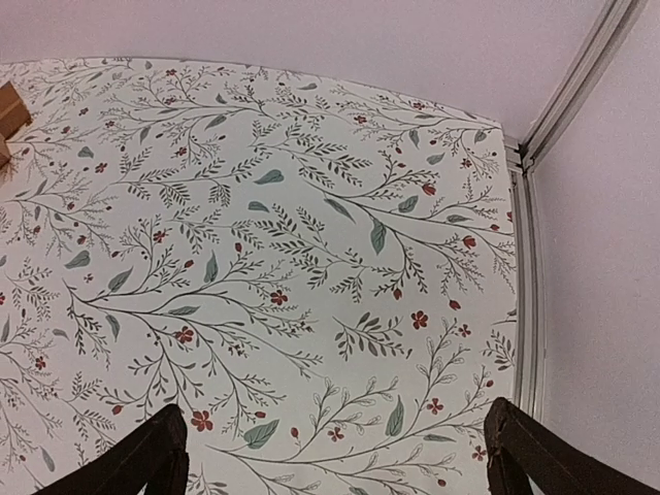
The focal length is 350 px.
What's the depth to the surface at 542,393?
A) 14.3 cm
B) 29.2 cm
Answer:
B
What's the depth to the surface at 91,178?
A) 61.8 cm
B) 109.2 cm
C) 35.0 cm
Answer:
C
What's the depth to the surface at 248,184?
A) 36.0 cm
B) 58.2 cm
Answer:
A
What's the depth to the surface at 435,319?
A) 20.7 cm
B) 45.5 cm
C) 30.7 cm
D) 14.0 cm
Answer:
C
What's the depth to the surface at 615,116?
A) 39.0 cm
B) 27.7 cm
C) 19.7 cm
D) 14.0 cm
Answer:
B
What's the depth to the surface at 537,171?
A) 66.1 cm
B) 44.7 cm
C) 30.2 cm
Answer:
B
